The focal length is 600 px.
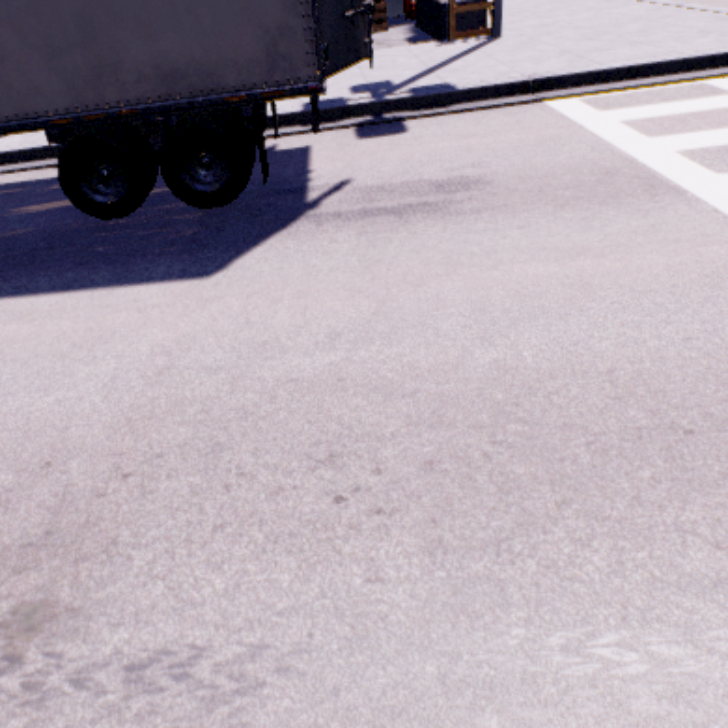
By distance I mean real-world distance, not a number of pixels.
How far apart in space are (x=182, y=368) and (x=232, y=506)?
4.73ft

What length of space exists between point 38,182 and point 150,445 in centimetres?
699

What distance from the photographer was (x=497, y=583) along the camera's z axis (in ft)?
9.44

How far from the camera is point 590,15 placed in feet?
47.2

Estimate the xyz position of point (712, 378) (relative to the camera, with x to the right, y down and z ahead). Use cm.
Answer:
(207, 6, 393)

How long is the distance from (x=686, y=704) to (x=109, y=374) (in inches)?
149

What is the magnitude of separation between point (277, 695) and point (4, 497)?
2.06 meters

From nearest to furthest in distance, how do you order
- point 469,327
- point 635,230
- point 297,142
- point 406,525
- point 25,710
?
point 25,710 → point 406,525 → point 469,327 → point 635,230 → point 297,142

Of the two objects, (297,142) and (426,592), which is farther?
(297,142)

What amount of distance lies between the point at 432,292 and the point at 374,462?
6.38 feet

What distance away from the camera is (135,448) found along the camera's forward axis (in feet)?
12.1

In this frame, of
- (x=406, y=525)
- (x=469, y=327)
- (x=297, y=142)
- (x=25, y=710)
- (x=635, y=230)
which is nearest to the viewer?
(x=25, y=710)

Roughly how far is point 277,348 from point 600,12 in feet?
48.4

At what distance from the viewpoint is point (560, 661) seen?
260 centimetres

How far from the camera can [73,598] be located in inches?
113

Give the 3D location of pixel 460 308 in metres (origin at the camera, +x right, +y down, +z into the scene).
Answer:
(0.72, -0.45, 4.75)

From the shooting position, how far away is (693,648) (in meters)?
2.63

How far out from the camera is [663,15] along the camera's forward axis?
13.2m

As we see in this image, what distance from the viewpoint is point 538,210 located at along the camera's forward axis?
20.1 feet

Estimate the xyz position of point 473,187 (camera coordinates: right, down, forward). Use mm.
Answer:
(1193, -2015, 6785)

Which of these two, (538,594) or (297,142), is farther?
(297,142)

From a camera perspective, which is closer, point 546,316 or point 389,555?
point 389,555

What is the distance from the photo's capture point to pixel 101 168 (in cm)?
671
